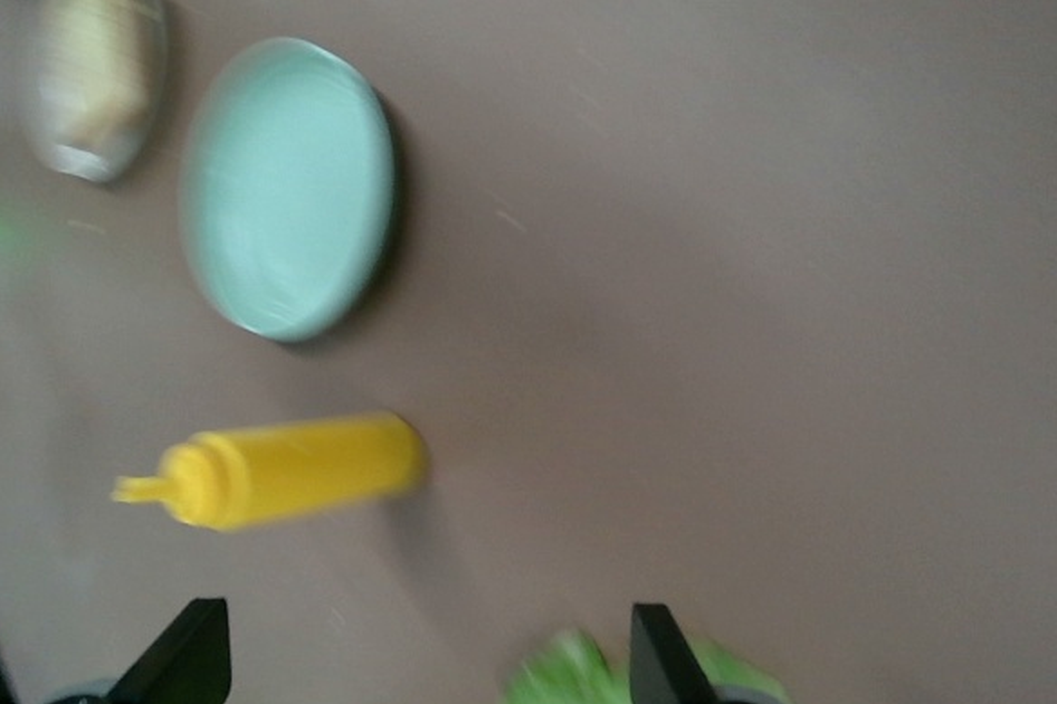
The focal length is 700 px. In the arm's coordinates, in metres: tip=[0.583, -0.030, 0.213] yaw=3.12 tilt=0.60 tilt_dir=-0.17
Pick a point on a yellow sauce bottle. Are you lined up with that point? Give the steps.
Yellow sauce bottle: at (227, 480)
Going straight down, the gripper lands at: (701, 473)
Error right in the picture ≈ -0.187 m
Error up in the picture ≈ 0.001 m
Picture right, in the arm's axes = (cos(yaw), sin(yaw)) = (cos(3.12), sin(3.12)) = (-1.000, 0.022)
Picture up, in the arm's axes = (-sin(yaw), cos(yaw)) = (-0.022, -1.000)
Move = error right × picture right + error up × picture up = -0.187 × (-1.000, 0.022) + 0.001 × (-0.022, -1.000) = (0.187, -0.005) m
New position = tip + move = (0.583, -0.030) + (0.187, -0.005) = (0.770, -0.035) m
Length of the move = √(0.187² + (-0.005)²) = 0.187 m
Lined up (within 0.02 m)? 0.187 ≥ 0.02, so no
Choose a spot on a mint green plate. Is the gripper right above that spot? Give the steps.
Mint green plate: at (286, 190)
Going straight down, the gripper lands at: (701, 473)
Error right in the picture ≈ -0.291 m
Error up in the picture ≈ 0.175 m
Picture right, in the arm's axes = (cos(yaw), sin(yaw)) = (cos(3.12), sin(3.12)) = (-1.000, 0.022)
Picture up, in the arm's axes = (-sin(yaw), cos(yaw)) = (-0.022, -1.000)
Move = error right × picture right + error up × picture up = -0.291 × (-1.000, 0.022) + 0.175 × (-0.022, -1.000) = (0.287, -0.181) m
New position = tip + move = (0.583, -0.030) + (0.287, -0.181) = (0.870, -0.211) m
Length of the move = √(0.287² + (-0.181)²) = 0.339 m
Lined up (within 0.02 m)? 0.339 ≥ 0.02, so no
